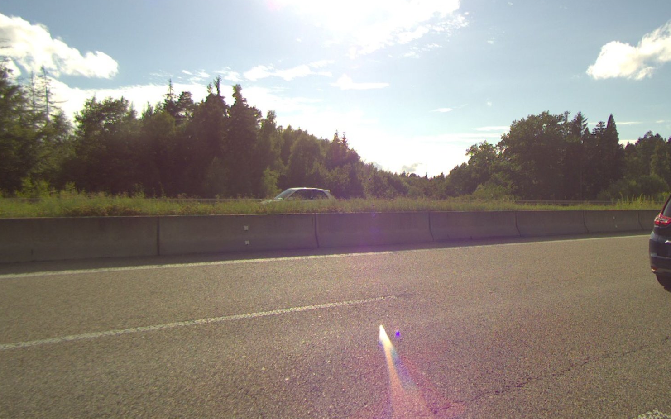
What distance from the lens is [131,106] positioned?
62237 millimetres

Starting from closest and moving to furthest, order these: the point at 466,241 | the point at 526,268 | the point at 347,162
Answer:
the point at 526,268
the point at 466,241
the point at 347,162

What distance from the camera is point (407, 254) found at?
960cm

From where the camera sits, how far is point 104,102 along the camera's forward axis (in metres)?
59.2

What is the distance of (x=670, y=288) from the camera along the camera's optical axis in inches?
154

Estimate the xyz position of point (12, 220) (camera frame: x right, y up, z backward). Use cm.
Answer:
(-576, -18, -851)

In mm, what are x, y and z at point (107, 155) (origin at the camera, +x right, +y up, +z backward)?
(-29771, 6914, -60823)

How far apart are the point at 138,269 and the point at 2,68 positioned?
63.9 metres

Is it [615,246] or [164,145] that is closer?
[615,246]

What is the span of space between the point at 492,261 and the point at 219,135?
64.6 m

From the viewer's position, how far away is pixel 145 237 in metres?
9.41

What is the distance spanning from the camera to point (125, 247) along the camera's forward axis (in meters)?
9.17

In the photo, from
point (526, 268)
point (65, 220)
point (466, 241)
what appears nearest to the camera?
point (526, 268)

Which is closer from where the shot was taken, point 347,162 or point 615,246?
point 615,246

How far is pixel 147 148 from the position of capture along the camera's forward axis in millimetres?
66918

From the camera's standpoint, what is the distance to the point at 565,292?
20.1 ft

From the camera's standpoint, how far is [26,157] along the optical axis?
5729cm

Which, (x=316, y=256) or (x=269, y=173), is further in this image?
(x=269, y=173)

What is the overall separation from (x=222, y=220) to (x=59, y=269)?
10.6 ft

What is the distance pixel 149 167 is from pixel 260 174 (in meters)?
15.1

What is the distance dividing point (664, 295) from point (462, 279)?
279cm

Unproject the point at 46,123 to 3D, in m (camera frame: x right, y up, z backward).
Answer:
(-40.82, 11.79, -66.40)

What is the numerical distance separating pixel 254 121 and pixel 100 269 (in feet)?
232
